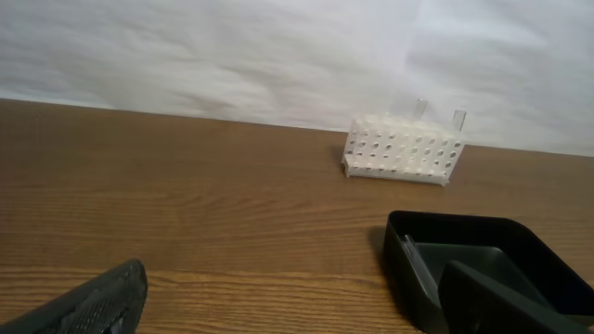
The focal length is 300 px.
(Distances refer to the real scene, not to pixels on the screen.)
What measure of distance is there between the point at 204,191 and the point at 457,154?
0.396 meters

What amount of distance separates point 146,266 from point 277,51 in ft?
1.416

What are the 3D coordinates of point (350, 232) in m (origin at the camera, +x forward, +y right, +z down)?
(0.382, 0.075, 0.082)

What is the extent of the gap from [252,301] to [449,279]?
0.226 metres

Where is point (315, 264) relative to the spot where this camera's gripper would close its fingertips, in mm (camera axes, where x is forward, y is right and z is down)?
(231, 26, 70)

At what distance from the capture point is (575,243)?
1.400 feet

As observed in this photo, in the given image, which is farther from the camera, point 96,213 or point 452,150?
point 452,150

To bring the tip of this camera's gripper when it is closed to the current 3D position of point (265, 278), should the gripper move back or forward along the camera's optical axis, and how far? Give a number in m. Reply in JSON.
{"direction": "forward", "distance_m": 0.207}

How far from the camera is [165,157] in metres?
0.471

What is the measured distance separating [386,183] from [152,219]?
1.158 feet

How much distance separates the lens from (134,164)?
0.442 metres

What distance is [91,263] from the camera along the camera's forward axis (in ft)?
0.950

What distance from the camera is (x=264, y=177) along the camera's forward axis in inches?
18.19

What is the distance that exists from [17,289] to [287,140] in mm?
428

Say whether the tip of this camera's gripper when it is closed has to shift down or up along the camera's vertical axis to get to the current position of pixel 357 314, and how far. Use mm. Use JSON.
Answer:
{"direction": "down", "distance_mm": 103}

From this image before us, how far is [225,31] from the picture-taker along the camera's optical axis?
0.540 m

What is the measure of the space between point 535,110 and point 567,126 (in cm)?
10.4

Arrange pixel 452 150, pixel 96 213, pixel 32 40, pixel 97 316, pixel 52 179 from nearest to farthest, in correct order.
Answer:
pixel 97 316
pixel 96 213
pixel 52 179
pixel 452 150
pixel 32 40

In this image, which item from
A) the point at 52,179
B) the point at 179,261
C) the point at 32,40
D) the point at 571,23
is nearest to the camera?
the point at 179,261

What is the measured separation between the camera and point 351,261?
0.340 meters

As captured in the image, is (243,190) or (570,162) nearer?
(243,190)

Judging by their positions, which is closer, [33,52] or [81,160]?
[81,160]

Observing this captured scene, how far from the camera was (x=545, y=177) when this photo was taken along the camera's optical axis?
0.600 m

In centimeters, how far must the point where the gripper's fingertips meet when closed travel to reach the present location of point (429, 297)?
22.1

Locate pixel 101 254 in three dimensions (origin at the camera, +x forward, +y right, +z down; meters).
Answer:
(0.300, -0.191, 0.088)

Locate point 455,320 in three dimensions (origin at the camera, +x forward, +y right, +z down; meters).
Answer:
(0.087, 0.048, 0.044)

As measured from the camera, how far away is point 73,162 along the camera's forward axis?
0.425 metres
